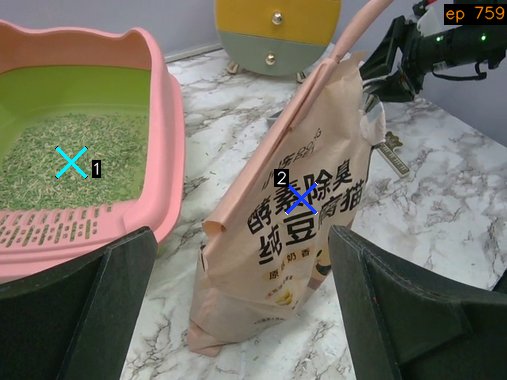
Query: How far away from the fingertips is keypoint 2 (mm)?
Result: 89 millimeters away.
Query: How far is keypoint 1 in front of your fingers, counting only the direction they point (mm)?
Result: Keypoint 1 is 240 millimeters ahead.
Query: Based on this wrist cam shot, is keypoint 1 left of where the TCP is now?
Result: yep
